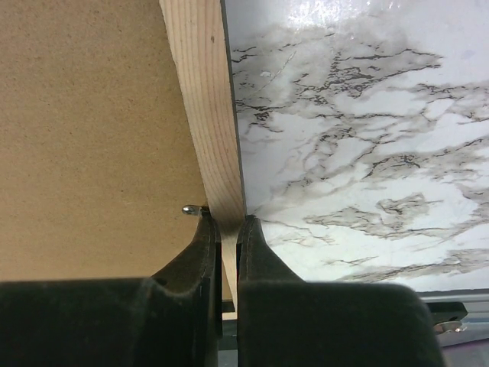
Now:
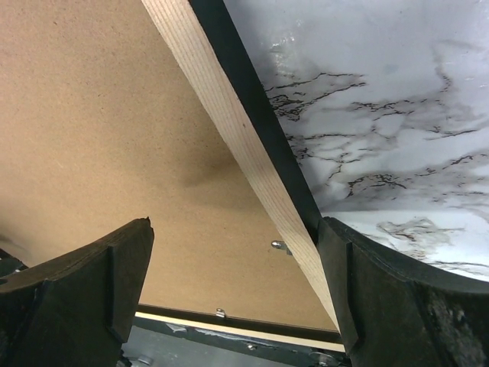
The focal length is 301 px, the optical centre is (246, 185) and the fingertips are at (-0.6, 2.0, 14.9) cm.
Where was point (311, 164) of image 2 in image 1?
[347, 145]
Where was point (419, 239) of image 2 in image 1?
[405, 212]
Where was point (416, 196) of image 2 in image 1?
[423, 175]
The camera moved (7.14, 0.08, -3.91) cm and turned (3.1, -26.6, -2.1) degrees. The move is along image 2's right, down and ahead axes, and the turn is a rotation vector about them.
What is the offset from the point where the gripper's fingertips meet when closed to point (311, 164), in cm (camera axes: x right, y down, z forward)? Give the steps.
Same point in image 1: (347, 145)
Lens distortion: small
Without the rotation = (347, 145) rotated by (-3.1, 26.6, 2.1) degrees = (549, 159)
Shift in x = 549 − 311 = 238 px
Pixels from centre = 549 − 246 = 303 px
Depth = (focal length × move right − pixels from centre × move ahead) ÷ shift = (301 × 7.14 − 303 × (-3.91)) ÷ 238 = (2149.14 − (-1184.73)) ÷ 238 = 3333.87 ÷ 238 = 14.0 cm
Right of the camera = (x − centre x) × depth ÷ focal length = (311 − 246) × 14.0 ÷ 301 = 3.0 cm
Down from the camera = (y − centre y) × depth ÷ focal length = (164 − 185) × 14.0 ÷ 301 = -1.0 cm
Offset = (right, down, depth) − fingertips = (3.0, -1.0, 14.0) − (-0.6, 2.0, 14.9) = (3.6, -3.0, -0.9) cm
Between the fingers? no
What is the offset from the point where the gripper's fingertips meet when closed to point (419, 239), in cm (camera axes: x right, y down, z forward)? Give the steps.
Same point in image 1: (405, 212)
Lens distortion: small
Without the rotation = (405, 212) rotated by (-3.1, 26.6, 2.1) degrees = (668, 260)
Shift in x = 668 − 419 = 249 px
Pixels from centre = 668 − 246 = 422 px
Depth = (focal length × move right − pixels from centre × move ahead) ÷ shift = (301 × 7.14 − 422 × (-3.91)) ÷ 249 = (2149.14 − (-1650.02)) ÷ 249 = 3799.16 ÷ 249 = 15.3 cm
Right of the camera = (x − centre x) × depth ÷ focal length = (419 − 246) × 15.3 ÷ 301 = 8.8 cm
Down from the camera = (y − centre y) × depth ÷ focal length = (239 − 185) × 15.3 ÷ 301 = 2.7 cm
Offset = (right, down, depth) − fingertips = (8.8, 2.7, 15.3) − (-0.6, 2.0, 14.9) = (9.4, 0.7, 0.4) cm
Between the fingers? no
